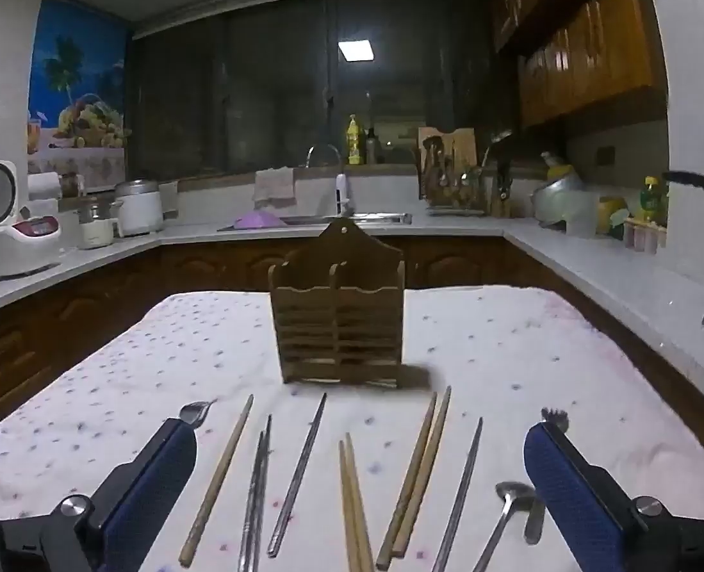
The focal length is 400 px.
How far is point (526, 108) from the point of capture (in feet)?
5.591

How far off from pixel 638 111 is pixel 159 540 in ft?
4.995

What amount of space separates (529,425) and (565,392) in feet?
0.268

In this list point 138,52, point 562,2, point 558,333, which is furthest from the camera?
point 138,52

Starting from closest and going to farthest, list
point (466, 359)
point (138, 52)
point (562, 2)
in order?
1. point (466, 359)
2. point (562, 2)
3. point (138, 52)

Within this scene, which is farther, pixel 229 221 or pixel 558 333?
pixel 229 221

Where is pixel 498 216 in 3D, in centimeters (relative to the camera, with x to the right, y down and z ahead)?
(66.7, -32.3, 171.0)

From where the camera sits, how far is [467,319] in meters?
0.620

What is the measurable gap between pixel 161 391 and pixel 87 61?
7.636 ft

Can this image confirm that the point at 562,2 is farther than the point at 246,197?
No

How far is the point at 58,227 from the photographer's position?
1101 mm

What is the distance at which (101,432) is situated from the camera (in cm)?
33.6

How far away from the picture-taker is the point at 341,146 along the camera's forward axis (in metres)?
2.054

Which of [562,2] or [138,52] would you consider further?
[138,52]

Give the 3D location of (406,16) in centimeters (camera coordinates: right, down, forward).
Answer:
(29.9, -153.6, 184.6)

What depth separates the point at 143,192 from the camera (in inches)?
68.25

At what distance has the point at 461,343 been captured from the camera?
53.8cm

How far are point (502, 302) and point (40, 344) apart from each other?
4.131 feet

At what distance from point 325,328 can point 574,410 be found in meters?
0.284

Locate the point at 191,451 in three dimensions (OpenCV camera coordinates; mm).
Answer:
(-45, 46, 97)

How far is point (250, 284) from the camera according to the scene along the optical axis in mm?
1569

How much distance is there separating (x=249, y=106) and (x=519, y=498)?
2.329m

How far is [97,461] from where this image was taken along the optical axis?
292 mm
